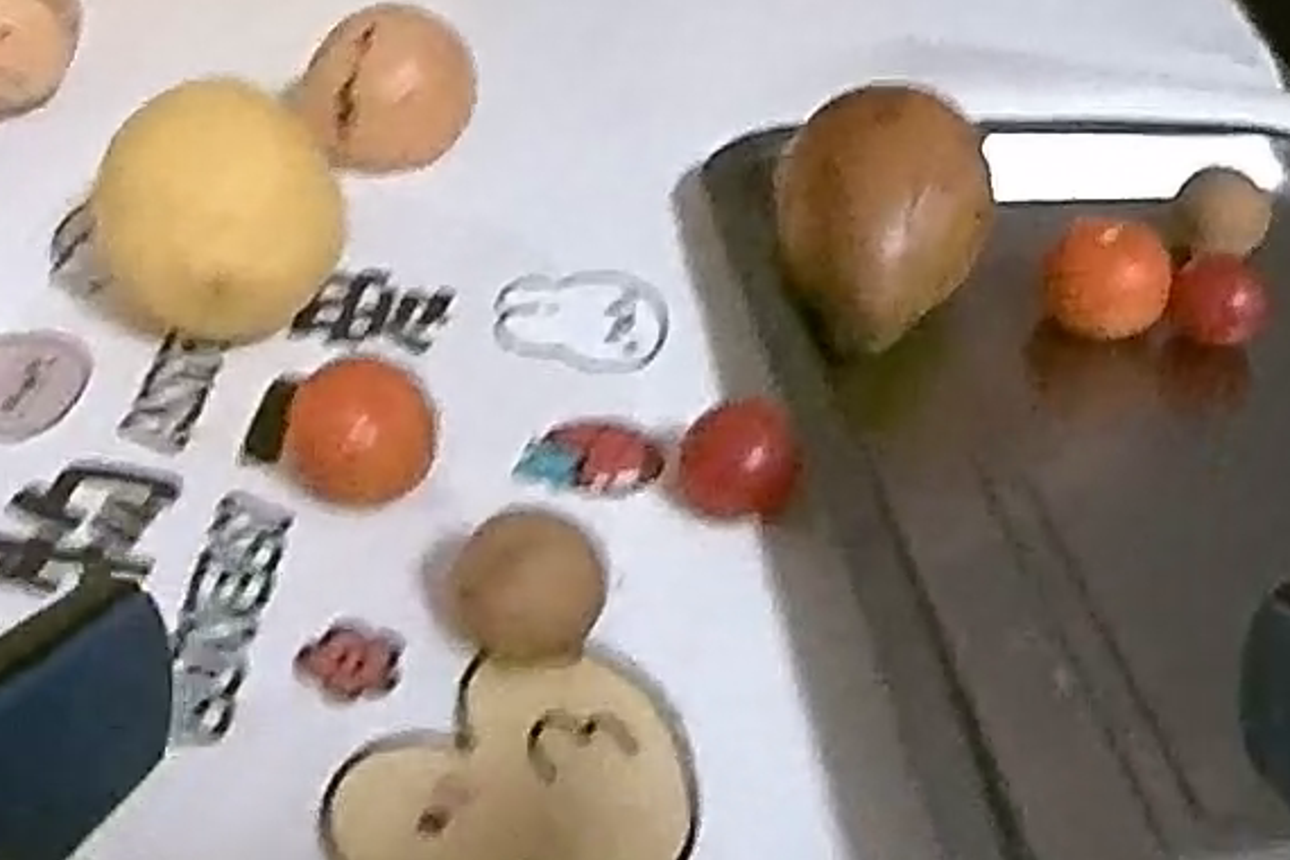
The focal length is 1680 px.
In terms of actual size, which is smaller: the brown round fruit seen at [521, 585] or the pale yellow oval fruit seen at [218, 218]? Return JSON.

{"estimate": "brown round fruit"}

Left or right: which way does the brown round fruit seen at [521, 585] travel to reach the pale yellow oval fruit seen at [218, 218] in this shot? Return JSON.

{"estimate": "left"}

If someone slid the brown round fruit seen at [521, 585] over to the pale yellow oval fruit seen at [218, 218], would it travel up or down in the frame? Return JSON.

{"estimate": "up"}

